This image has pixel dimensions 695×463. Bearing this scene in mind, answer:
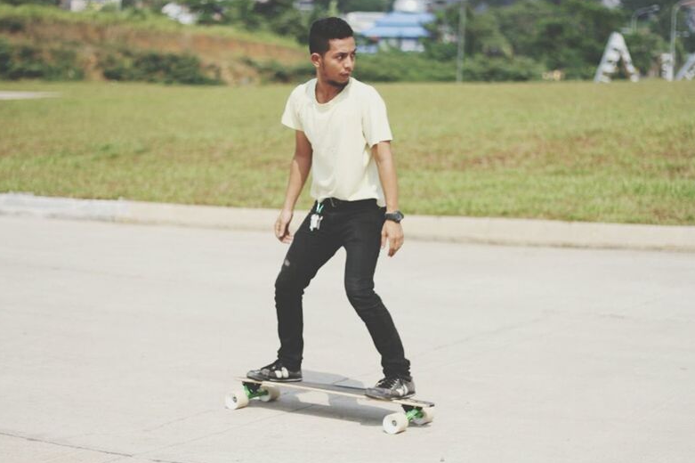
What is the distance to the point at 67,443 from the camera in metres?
5.51

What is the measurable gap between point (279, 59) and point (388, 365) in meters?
59.2

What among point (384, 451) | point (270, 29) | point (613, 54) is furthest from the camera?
point (270, 29)

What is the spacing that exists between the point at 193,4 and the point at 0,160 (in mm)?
59273

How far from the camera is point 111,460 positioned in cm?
523

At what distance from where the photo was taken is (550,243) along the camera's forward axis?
12501 millimetres

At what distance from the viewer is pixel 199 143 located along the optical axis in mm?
20891

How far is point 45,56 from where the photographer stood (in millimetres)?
51503

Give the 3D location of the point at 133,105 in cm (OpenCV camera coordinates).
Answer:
(-498, -294, 2950)

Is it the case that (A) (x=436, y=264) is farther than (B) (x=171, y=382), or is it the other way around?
(A) (x=436, y=264)

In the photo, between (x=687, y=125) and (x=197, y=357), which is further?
(x=687, y=125)

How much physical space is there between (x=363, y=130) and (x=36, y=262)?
6.43m

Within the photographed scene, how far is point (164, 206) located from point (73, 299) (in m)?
5.16

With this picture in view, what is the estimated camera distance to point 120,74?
50847 mm

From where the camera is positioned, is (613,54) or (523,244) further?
(613,54)

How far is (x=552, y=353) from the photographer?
24.7 ft

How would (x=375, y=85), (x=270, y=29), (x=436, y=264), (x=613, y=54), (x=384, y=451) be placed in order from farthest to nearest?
(x=270, y=29), (x=613, y=54), (x=375, y=85), (x=436, y=264), (x=384, y=451)

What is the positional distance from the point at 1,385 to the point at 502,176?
10558 mm

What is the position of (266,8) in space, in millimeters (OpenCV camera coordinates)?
(-5017, -13810, 78388)

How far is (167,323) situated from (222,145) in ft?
40.1

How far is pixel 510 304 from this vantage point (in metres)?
9.31

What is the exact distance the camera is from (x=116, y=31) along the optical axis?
57943mm

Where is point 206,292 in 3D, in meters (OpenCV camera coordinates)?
(-1.10, 0.48, 9.91)
